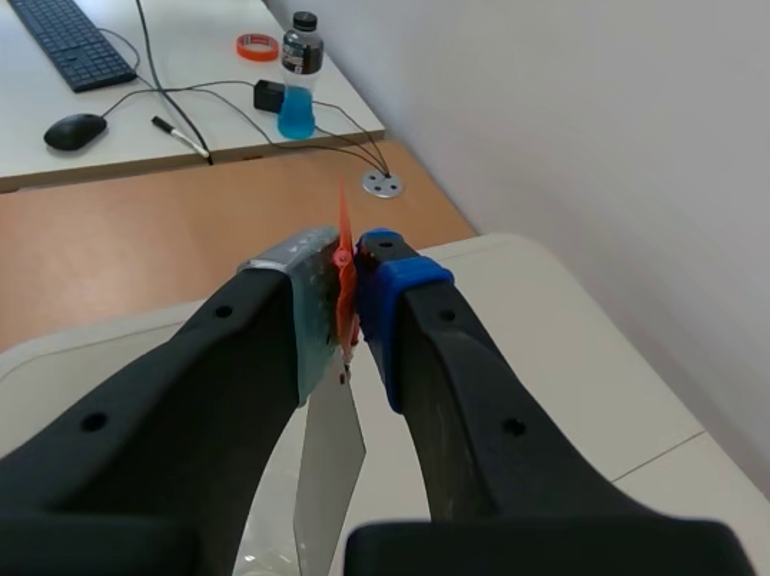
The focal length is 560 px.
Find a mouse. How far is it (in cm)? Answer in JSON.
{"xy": [75, 132], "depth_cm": 89.8}
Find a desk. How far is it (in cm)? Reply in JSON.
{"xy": [26, 110], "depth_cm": 94.2}
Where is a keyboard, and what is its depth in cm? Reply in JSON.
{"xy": [72, 32], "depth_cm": 112.1}
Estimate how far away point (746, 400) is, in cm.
59.7
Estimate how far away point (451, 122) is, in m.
0.964
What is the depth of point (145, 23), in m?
1.229
